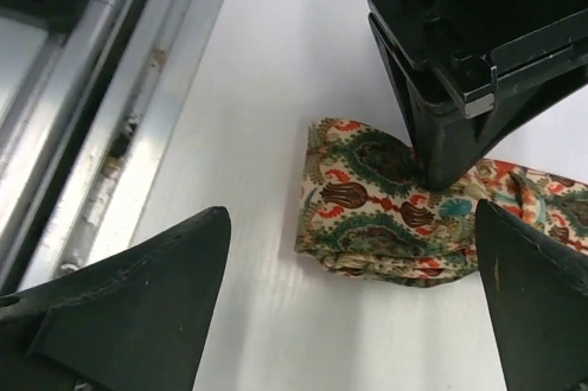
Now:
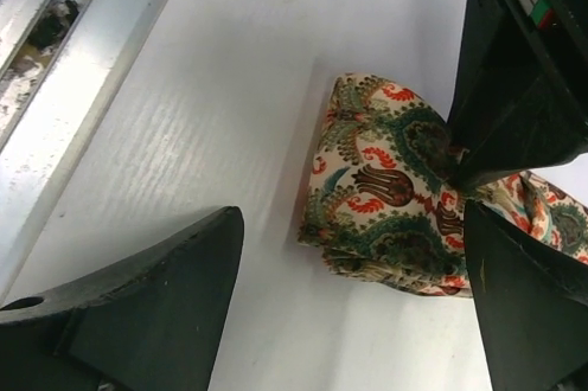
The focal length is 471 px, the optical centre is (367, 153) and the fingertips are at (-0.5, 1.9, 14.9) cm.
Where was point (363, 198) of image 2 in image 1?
[328, 208]
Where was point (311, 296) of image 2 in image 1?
[327, 299]
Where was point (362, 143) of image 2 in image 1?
[324, 168]
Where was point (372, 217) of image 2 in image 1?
[336, 220]
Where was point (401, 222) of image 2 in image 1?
[360, 219]
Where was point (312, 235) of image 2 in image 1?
[299, 241]
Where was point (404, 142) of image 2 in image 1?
[356, 160]
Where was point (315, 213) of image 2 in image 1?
[298, 225]
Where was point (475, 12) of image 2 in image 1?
[380, 52]
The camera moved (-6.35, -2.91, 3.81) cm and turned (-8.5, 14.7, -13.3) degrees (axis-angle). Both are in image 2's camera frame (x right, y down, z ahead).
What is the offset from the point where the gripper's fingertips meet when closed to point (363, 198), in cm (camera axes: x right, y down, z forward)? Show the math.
In image 1: (328, 208)
Lens distortion: small
Without the rotation = (328, 208) rotated by (8.5, -14.7, 13.3) degrees = (198, 114)
Disparity in x = 198 − 363 = -165 px
Pixels from centre = 198 − 367 = -169 px
Depth = (focal length × move right − pixels from centre × move ahead) / disparity = (471 × (-6.35) − (-169) × 3.81) / (-165) = (-2990.85 − (-643.89)) / (-165) = -2346.96 / (-165) = 14.2 cm
Right of the camera = (x − centre x) × depth / focal length = (363 − 367) × 14.2 / 471 = -0.1 cm
Down from the camera = (y − centre y) × depth / focal length = (198 − 153) × 14.2 / 471 = 1.4 cm
From the fingertips = (right, down, depth) − fingertips = (-0.1, 1.4, 14.2) − (-0.5, 1.9, 14.9) = (0.4, -0.5, -0.7) cm
Between the fingers? yes
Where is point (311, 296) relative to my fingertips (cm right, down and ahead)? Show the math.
In image 1: (327, 299)
Lens distortion: small
Without the rotation = (327, 299) rotated by (8.5, -14.7, 13.3) degrees = (178, 205)
Disparity in x = 178 − 311 = -133 px
Pixels from centre = 178 − 367 = -189 px
Depth = (focal length × move right − pixels from centre × move ahead) / disparity = (471 × (-6.35) − (-189) × 3.81) / (-133) = (-2990.85 − (-720.09)) / (-133) = -2270.76 / (-133) = 17.1 cm
Right of the camera = (x − centre x) × depth / focal length = (311 − 367) × 17.1 / 471 = -2.0 cm
Down from the camera = (y − centre y) × depth / focal length = (296 − 153) × 17.1 / 471 = 5.2 cm
From the fingertips = (right, down, depth) − fingertips = (-2.0, 5.2, 17.1) − (-0.5, 1.9, 14.9) = (-1.5, 3.3, 2.2) cm
Between the fingers? no
